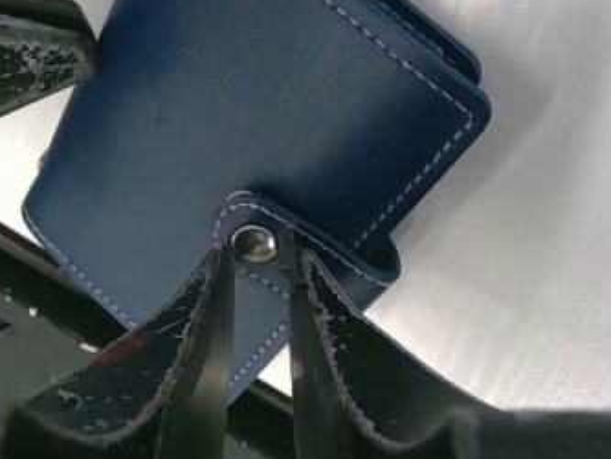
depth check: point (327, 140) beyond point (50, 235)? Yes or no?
No

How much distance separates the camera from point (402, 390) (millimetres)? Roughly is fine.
Around 80 mm

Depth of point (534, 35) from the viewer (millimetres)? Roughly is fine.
Around 127 mm

